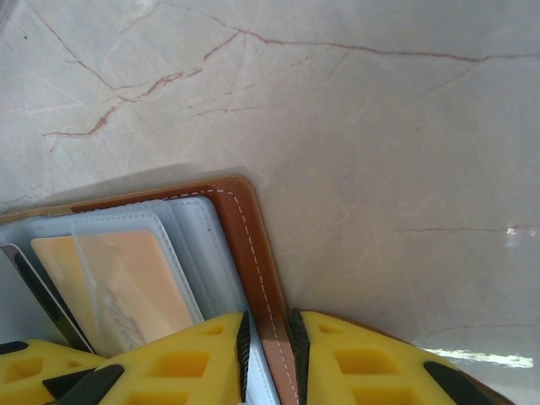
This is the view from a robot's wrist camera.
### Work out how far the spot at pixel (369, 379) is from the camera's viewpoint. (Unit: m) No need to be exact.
Maybe 0.06 meters.

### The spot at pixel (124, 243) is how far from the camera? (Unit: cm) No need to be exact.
Somewhere near 9 centimeters.

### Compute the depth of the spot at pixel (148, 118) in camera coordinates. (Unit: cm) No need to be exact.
The spot at pixel (148, 118) sits about 8 centimeters away.

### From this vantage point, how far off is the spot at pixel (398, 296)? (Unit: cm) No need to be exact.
Around 8 centimeters.

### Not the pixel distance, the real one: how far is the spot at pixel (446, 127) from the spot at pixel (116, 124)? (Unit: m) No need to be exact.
It's about 0.08 meters.

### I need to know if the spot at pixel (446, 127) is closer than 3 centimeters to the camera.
No.

